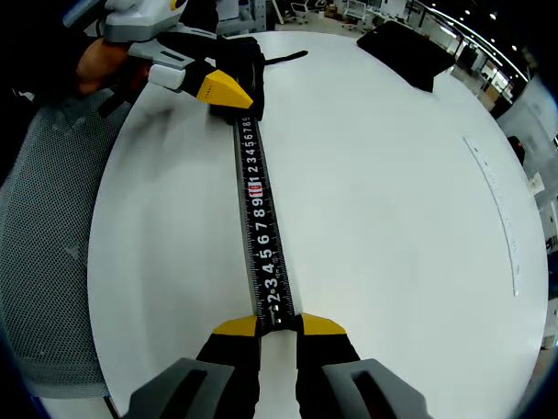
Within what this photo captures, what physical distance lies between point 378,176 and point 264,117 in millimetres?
129

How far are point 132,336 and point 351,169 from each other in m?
0.251

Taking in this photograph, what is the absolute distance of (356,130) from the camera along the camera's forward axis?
0.607 ft

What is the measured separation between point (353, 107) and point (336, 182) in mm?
116

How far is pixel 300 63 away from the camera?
0.774ft

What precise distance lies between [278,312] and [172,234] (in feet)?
0.339

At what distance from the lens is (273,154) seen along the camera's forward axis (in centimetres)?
17.0

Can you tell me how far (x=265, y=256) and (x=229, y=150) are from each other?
0.352 ft

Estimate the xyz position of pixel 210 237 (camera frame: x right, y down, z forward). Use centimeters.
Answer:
(-5.3, 2.1, 14.2)

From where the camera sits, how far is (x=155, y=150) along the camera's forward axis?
174mm

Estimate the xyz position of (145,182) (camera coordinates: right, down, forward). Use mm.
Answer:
(-132, -28, 160)

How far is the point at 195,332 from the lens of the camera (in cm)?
11.5

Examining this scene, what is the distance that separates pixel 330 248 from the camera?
0.462 feet

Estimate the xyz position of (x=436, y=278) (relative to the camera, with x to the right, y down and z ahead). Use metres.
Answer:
(0.148, 0.063, 0.130)

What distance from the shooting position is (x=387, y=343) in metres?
0.112

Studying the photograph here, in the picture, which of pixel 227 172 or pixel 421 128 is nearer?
pixel 227 172

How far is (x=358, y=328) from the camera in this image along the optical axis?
11.8 cm

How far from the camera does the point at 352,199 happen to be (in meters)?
0.156

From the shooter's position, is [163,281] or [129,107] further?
[129,107]

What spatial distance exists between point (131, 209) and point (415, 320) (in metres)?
0.279

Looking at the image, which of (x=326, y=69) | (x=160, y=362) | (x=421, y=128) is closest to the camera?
(x=160, y=362)

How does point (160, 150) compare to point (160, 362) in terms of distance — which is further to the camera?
point (160, 150)

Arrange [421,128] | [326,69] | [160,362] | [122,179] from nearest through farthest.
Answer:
[160,362]
[122,179]
[421,128]
[326,69]
